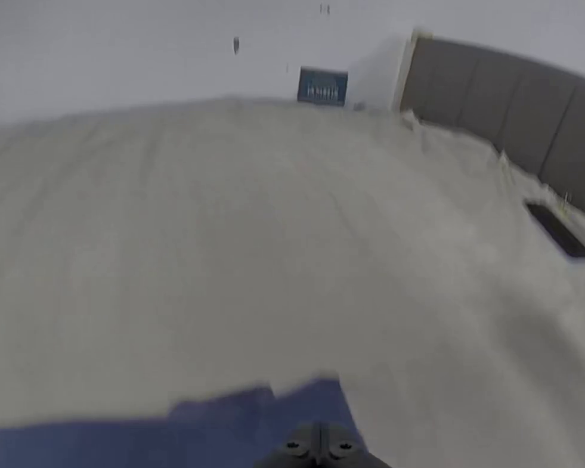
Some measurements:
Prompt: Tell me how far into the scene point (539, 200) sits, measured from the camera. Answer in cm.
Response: 56.1cm

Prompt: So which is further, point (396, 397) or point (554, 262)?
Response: point (554, 262)

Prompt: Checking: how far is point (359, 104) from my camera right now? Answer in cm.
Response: 119.2cm

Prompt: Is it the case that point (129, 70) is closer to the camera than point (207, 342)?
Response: nope

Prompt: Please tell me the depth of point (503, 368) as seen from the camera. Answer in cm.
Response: 23.7cm

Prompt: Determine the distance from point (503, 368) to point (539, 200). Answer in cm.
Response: 49.0cm

